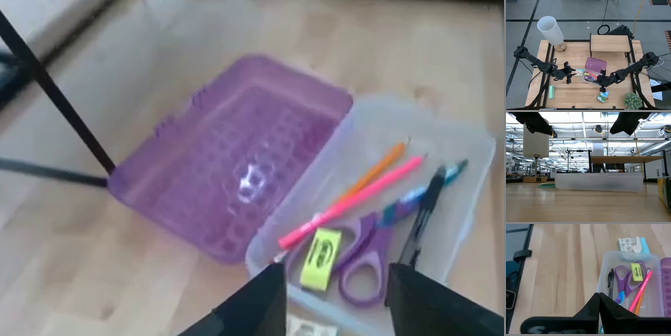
For the fingers to line up with the orange pencil @ (376, 170), the hand should shift 5.4 centimetres to the right.
